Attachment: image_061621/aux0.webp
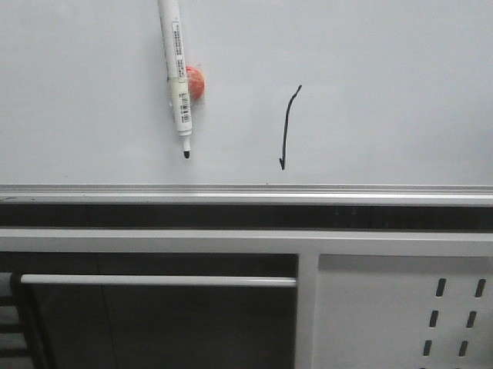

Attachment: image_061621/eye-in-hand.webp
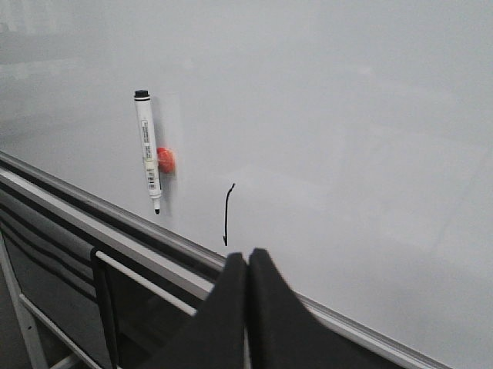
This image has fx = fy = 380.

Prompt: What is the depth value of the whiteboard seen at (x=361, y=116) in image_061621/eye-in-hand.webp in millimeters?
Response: 264

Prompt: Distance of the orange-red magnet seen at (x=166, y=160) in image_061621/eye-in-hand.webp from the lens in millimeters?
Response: 405

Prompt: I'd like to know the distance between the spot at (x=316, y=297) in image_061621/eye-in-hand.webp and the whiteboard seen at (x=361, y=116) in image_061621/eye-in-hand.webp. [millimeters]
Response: 173

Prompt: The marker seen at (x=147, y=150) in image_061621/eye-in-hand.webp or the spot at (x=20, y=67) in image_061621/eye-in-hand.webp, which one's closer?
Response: marker seen at (x=147, y=150) in image_061621/eye-in-hand.webp

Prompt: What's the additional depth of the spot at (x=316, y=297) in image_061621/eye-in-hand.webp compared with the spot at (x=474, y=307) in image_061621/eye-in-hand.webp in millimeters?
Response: 86

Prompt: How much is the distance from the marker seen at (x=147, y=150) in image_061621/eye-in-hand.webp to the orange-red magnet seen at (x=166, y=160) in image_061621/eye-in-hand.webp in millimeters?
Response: 22

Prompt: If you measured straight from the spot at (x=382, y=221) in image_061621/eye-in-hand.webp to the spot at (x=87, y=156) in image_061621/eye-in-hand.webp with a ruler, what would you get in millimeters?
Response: 406

